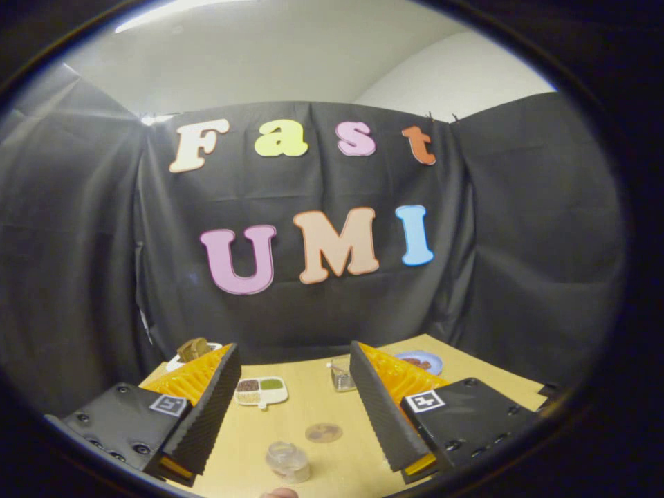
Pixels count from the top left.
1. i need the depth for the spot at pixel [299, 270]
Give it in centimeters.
~83.6 centimeters
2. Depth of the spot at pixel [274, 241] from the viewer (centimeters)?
~82.1 centimeters
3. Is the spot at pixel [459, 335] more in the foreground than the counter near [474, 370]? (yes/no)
No
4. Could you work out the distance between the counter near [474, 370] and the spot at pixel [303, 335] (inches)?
~26.1 inches
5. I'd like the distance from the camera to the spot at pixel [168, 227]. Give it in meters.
~0.707 meters
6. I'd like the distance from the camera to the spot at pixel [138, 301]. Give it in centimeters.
~62.3 centimeters
